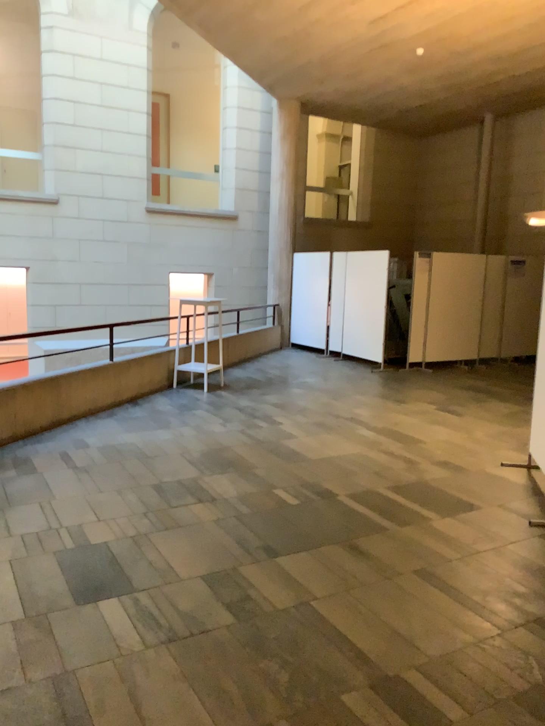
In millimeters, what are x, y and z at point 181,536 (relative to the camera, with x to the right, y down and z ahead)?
(-524, 1058, 3529)

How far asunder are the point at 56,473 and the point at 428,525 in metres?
2.64

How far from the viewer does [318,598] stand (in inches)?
114

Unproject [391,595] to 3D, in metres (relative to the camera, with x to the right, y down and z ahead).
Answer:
(0.59, 1.18, 2.96)

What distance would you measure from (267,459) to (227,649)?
8.21 feet

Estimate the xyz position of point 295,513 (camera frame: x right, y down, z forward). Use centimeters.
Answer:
(15, 103, 392)

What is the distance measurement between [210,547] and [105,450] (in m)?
1.90

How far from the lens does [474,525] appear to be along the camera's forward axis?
3807mm

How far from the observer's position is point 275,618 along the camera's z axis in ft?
8.95

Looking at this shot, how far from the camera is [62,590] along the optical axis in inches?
114

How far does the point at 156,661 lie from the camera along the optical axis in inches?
95.0

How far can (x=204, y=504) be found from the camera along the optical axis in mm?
4008

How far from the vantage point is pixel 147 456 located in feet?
16.1

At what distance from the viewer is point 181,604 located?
2818 mm

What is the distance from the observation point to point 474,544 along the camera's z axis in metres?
3.54

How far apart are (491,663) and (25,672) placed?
1.85m
